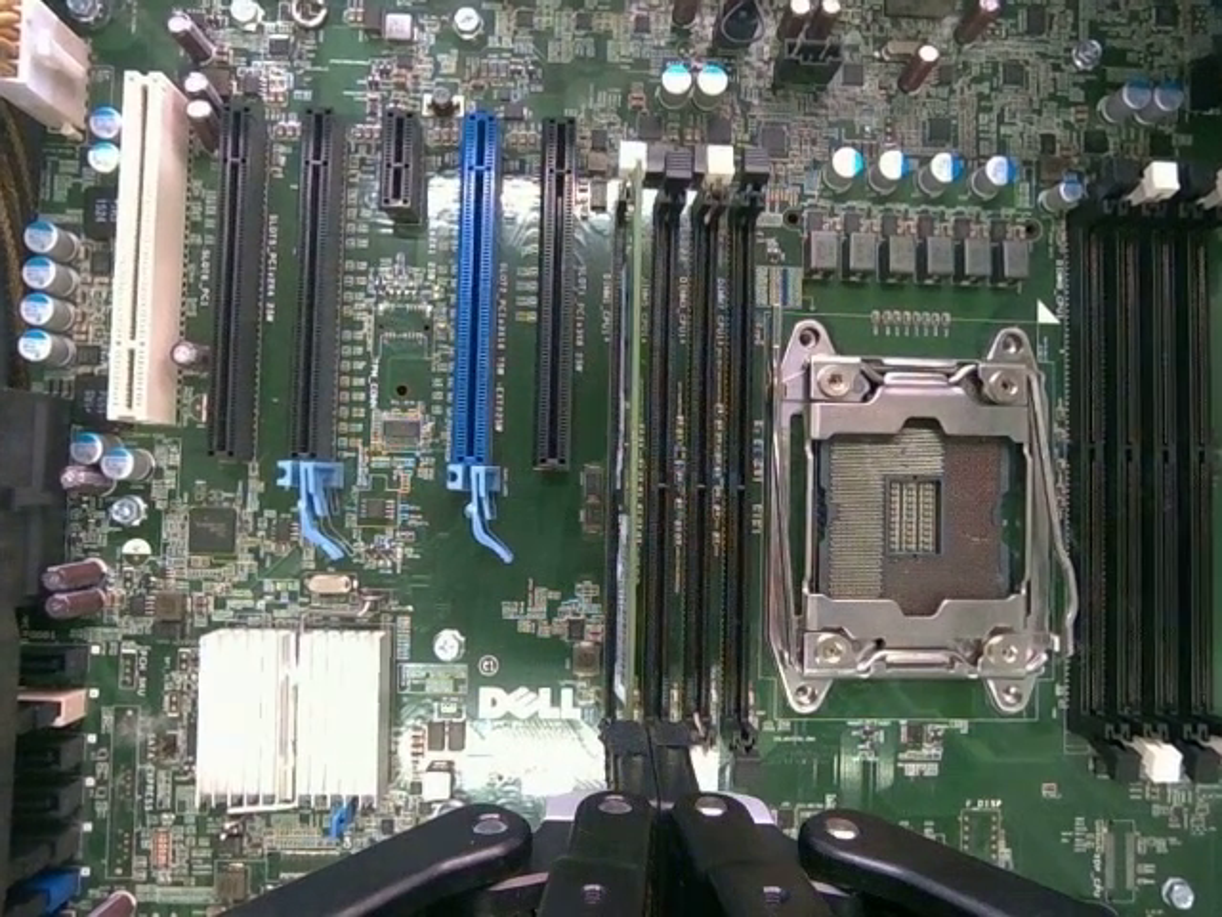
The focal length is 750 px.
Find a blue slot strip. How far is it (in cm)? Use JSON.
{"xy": [472, 472], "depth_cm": 18.7}
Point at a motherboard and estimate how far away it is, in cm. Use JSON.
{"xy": [548, 371], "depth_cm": 19.7}
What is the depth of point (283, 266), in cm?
19.8
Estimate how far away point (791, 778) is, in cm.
19.8
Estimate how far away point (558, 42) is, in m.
0.203
